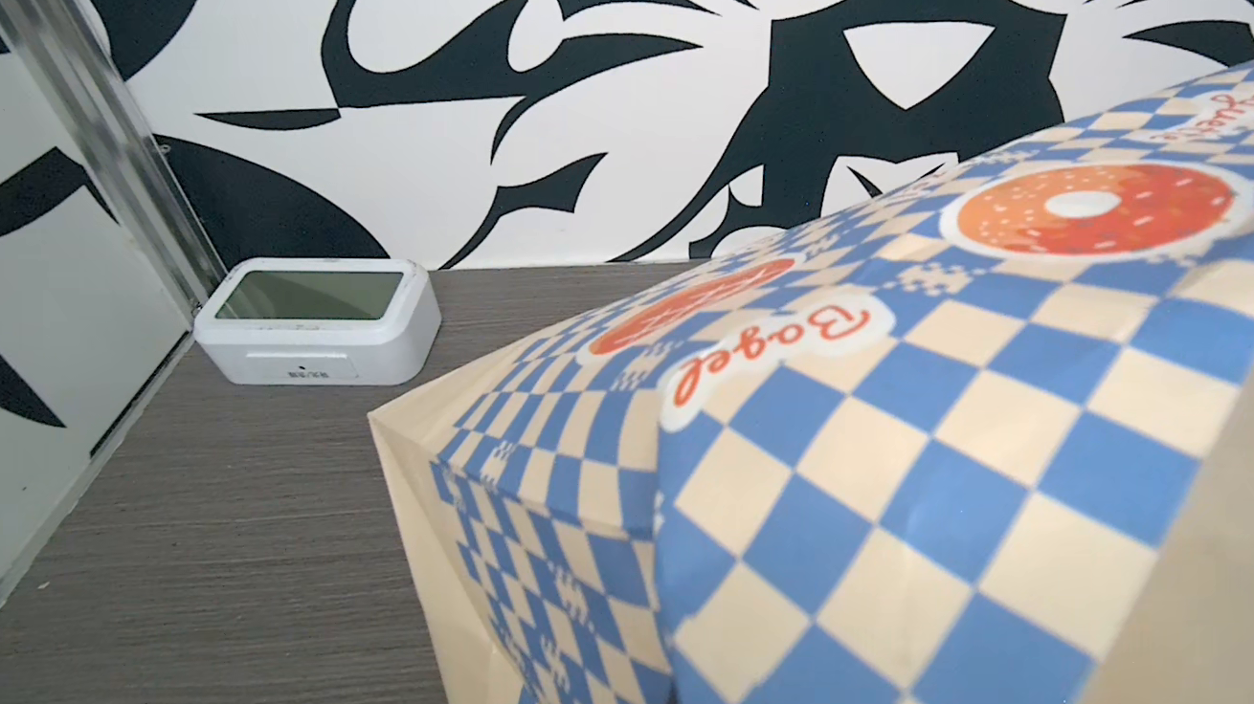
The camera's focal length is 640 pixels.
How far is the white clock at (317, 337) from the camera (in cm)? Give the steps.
Real size ~ 8.4 cm
Opposite edges: (317, 259), (317, 385)
Size in pixels = 385 - 259 = 126 px
Distance = focal length * real size / size in pixels = 640 * 8.4 / 126 = 42.7 cm
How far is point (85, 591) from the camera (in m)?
0.33
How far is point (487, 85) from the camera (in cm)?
48.7
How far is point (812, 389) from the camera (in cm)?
7.6
